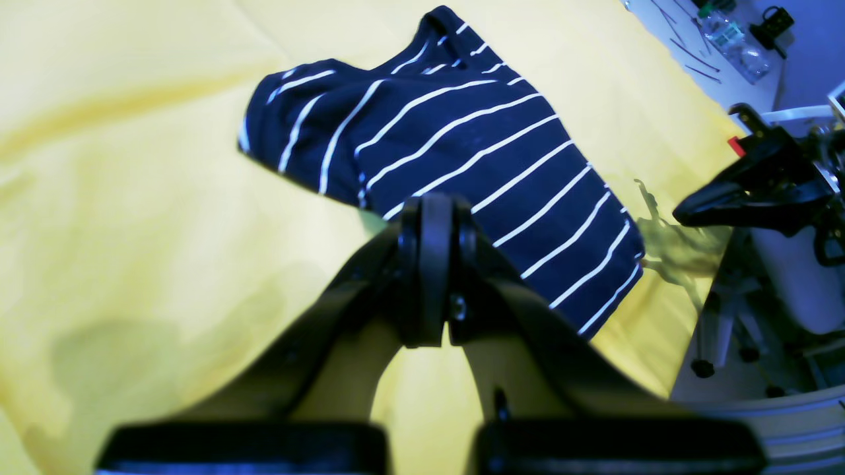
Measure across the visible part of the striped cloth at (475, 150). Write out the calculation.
Actual span ~ 32.6 cm
Edge pixels: (312, 63), (641, 238)
Span in the image = sqrt((641 - 312)**2 + (238 - 63)**2) = 373 px
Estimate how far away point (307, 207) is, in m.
0.230
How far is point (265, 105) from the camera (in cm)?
24.1
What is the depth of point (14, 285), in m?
0.158
